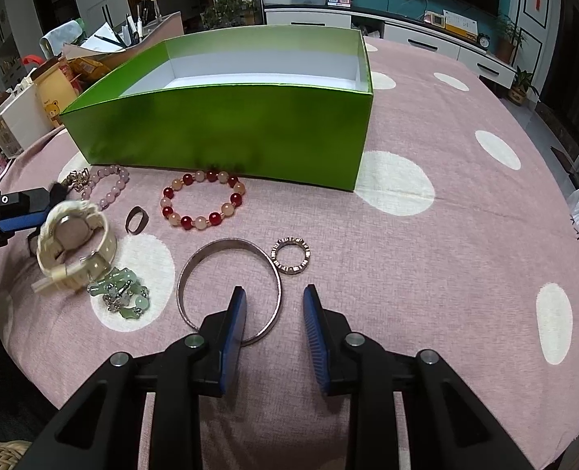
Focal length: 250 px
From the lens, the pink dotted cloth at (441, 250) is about 5.6 inches away.
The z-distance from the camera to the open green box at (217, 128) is 5.6 inches.
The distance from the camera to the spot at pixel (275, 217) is 6.2 inches.
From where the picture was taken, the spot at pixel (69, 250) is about 5.7 inches away.
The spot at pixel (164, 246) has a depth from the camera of 5.8 inches.
